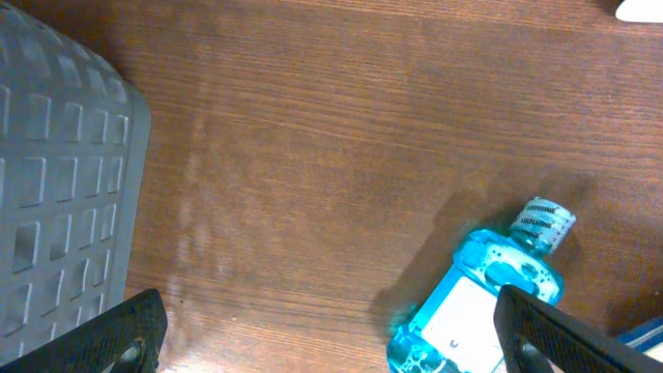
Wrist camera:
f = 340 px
For the grey basket at [75, 113] to get to the mouthwash bottle at [445, 342], it must be dragged across the image to the right.
Along the image's vertical axis, the grey basket at [75, 113] is displaced from the mouthwash bottle at [445, 342] in this direction: up.
